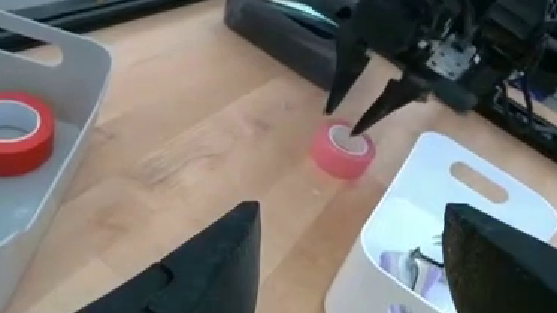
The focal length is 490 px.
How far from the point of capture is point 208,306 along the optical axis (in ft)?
0.227

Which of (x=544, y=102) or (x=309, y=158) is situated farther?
(x=544, y=102)

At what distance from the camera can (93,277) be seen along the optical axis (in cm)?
31.3

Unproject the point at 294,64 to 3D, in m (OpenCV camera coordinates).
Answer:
(0.020, -0.112, 0.582)

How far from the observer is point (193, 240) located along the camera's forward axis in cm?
8.7

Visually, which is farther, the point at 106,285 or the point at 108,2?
the point at 108,2

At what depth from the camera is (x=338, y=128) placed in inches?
19.27

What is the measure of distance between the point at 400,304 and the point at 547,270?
24.6 centimetres

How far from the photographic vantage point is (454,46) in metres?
0.778

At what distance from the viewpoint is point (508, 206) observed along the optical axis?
1.409ft

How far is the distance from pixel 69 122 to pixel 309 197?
20.9 cm

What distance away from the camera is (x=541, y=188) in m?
0.594

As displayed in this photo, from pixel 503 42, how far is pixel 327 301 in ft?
1.555

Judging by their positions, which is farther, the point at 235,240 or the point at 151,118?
the point at 151,118

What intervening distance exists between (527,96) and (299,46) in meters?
0.352

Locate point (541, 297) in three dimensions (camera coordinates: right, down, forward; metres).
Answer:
(0.037, 0.020, 0.067)

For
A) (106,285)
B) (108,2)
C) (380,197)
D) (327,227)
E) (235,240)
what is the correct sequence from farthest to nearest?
(108,2)
(380,197)
(327,227)
(106,285)
(235,240)

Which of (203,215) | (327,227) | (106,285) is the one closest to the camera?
(106,285)

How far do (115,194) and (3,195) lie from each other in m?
0.071

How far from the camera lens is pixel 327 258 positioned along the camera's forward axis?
39.0 cm

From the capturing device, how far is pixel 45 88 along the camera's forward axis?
14.62 inches

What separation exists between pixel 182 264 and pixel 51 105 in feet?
1.135

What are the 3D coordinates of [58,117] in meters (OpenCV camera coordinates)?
(-0.171, -0.031, 0.385)
